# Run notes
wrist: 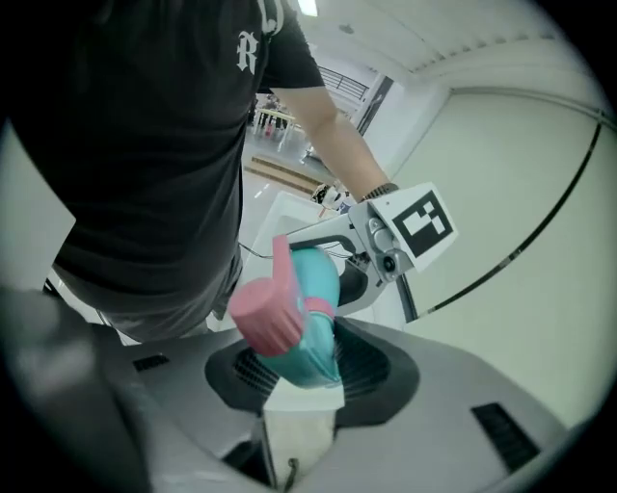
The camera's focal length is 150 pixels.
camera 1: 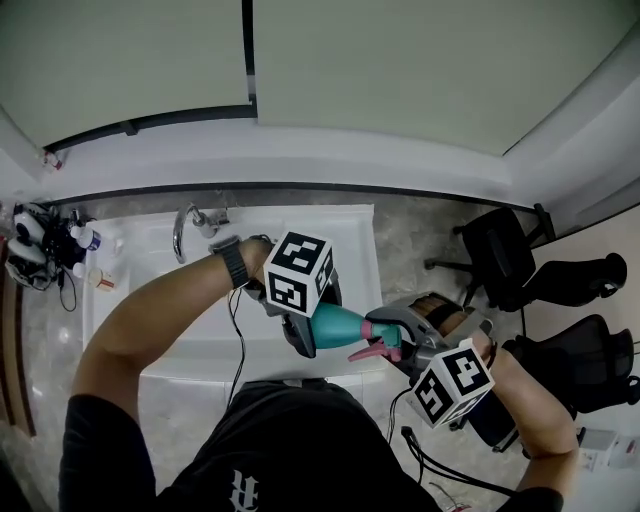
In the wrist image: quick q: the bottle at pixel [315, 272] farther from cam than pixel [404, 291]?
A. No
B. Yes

A. No

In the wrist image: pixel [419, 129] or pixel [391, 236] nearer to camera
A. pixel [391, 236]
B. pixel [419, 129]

A. pixel [391, 236]

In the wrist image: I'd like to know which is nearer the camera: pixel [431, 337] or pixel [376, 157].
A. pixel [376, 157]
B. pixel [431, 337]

B. pixel [431, 337]

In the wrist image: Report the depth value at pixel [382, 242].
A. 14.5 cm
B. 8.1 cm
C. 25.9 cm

A. 14.5 cm

